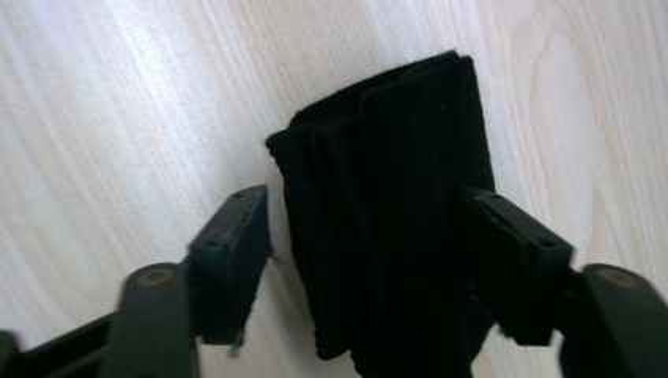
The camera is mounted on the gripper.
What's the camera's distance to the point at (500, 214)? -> It's roughly 79 mm from the lens.
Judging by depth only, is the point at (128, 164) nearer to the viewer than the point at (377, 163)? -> no
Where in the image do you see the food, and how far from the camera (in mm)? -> I can't see the food here.
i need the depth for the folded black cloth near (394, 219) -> That's 87 mm.
